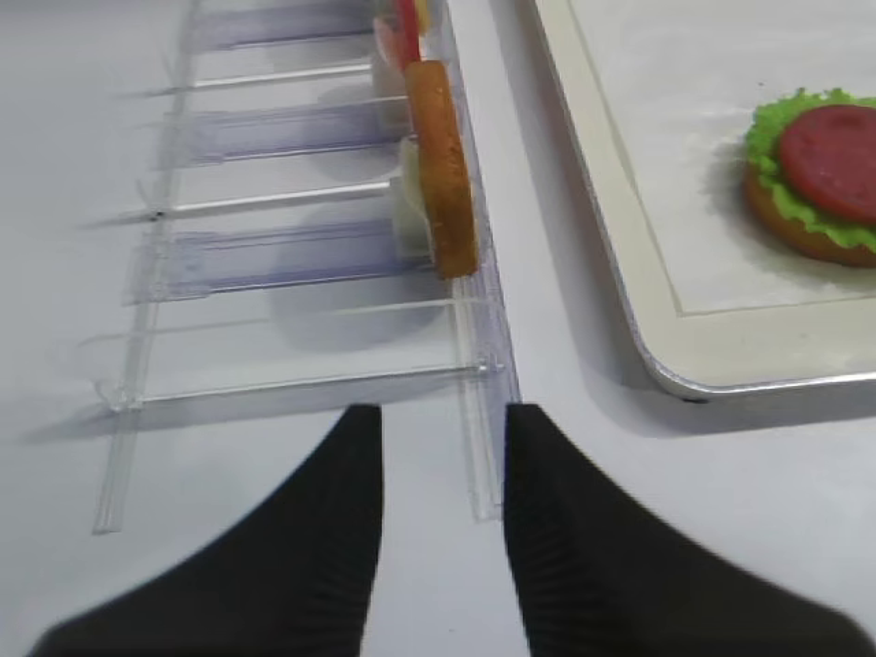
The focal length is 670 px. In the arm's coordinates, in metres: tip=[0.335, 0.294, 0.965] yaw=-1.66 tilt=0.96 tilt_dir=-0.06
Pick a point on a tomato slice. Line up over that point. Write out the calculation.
Tomato slice: pixel (831, 144)
Going straight down, the gripper lands at: (457, 606)
Gap right in the picture ≈ 0.195 m
Gap up in the picture ≈ 0.209 m
Picture right, in the arm's axes = (cos(yaw), sin(yaw)) = (cos(-1.66), sin(-1.66)) = (-0.089, -0.996)
Picture up, in the arm's axes = (-sin(yaw), cos(yaw)) = (0.996, -0.089)
Move = gap right × picture right + gap up × picture up = 0.195 × (-0.089, -0.996) + 0.209 × (0.996, -0.089) = (0.191, -0.213) m
Target = tip + move = (0.335, 0.294) + (0.191, -0.213) = (0.526, 0.081) m
Length of the move = √(0.191² + (-0.213)²) = 0.286 m
Lined up before moving (within 0.02 m)? 0.286 ≥ 0.02, so no
